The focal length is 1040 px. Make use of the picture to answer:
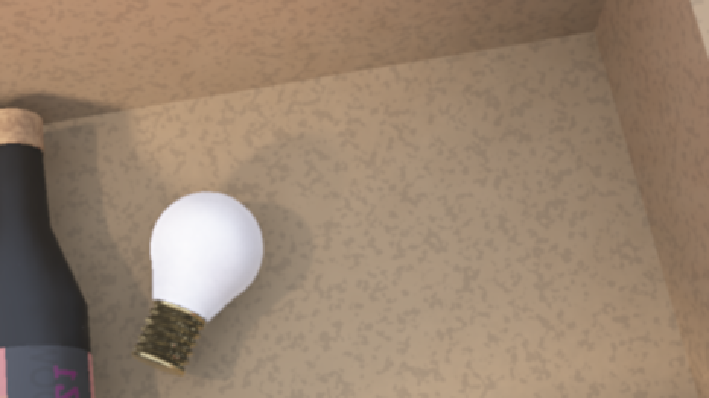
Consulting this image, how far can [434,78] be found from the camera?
1.692 feet

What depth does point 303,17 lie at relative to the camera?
0.460 m

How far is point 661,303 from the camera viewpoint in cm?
47.5

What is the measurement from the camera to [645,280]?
0.479 meters

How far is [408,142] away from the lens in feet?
1.655

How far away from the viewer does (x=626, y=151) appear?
50.0 cm

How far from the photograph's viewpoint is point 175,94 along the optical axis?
1.667ft

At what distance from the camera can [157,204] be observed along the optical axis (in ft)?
1.630
